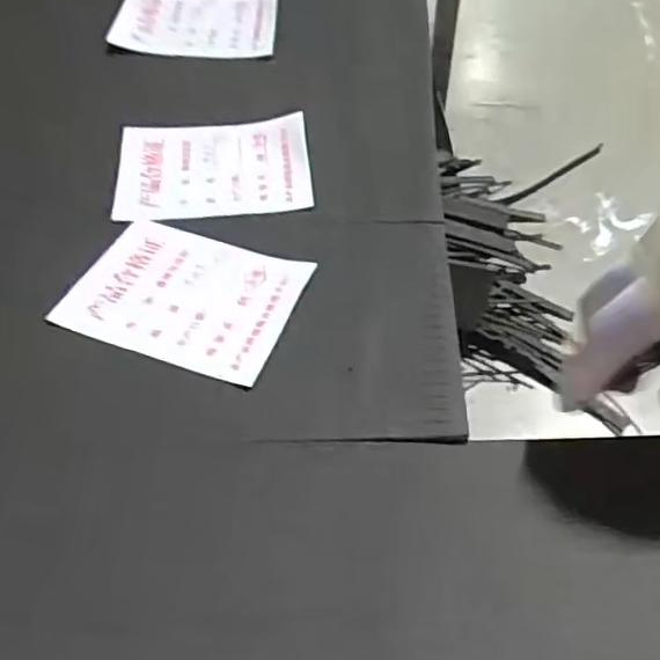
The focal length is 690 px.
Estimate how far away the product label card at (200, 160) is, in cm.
38.4
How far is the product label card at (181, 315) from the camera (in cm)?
33.6
